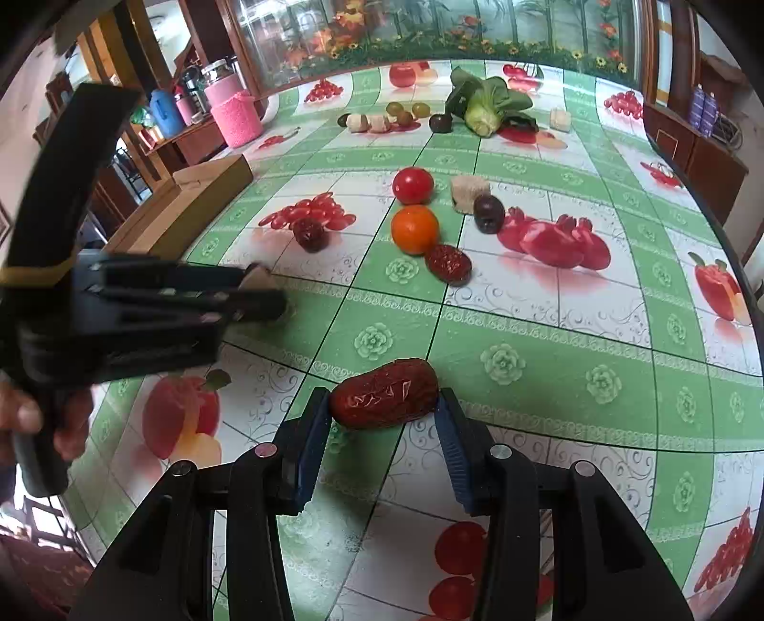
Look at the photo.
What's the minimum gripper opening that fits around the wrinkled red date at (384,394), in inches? 1.0 in
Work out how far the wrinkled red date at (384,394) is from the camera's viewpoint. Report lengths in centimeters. 10.9 cm
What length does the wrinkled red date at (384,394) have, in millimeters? 44 mm
